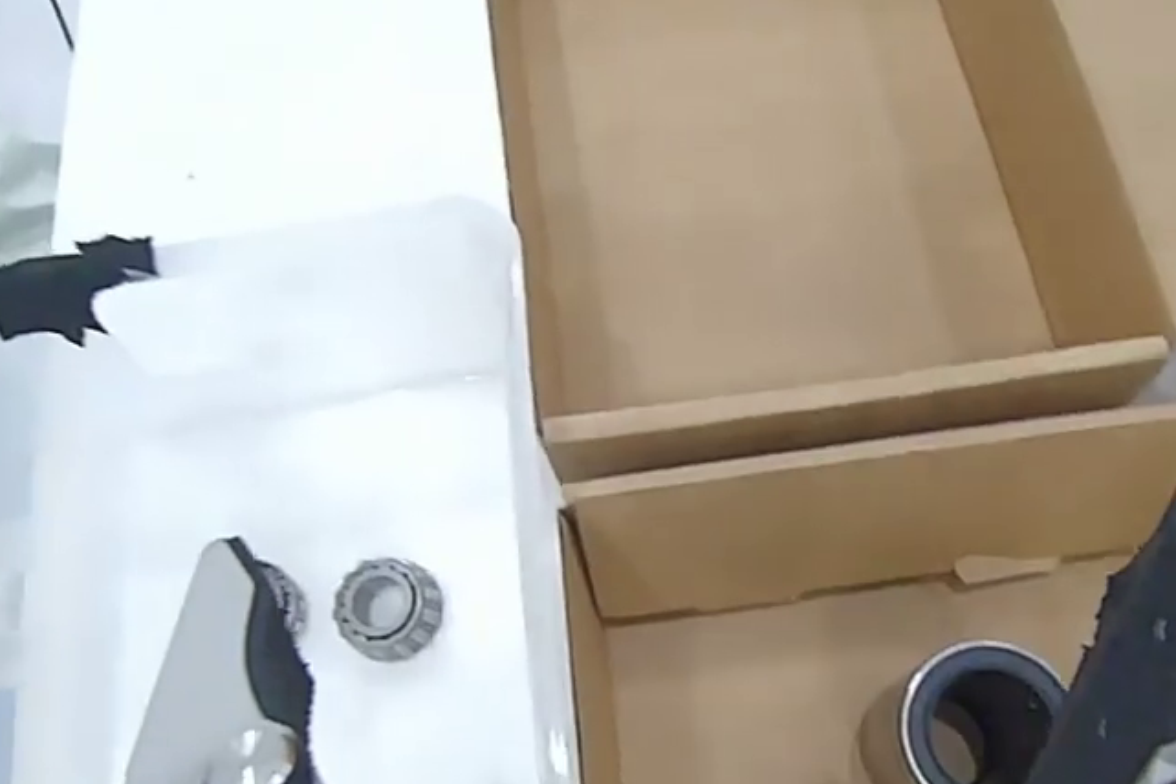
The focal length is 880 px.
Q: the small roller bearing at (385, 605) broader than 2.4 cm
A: Yes
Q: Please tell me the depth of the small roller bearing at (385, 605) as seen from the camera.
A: The z-distance from the camera to the small roller bearing at (385, 605) is 32.5 cm.
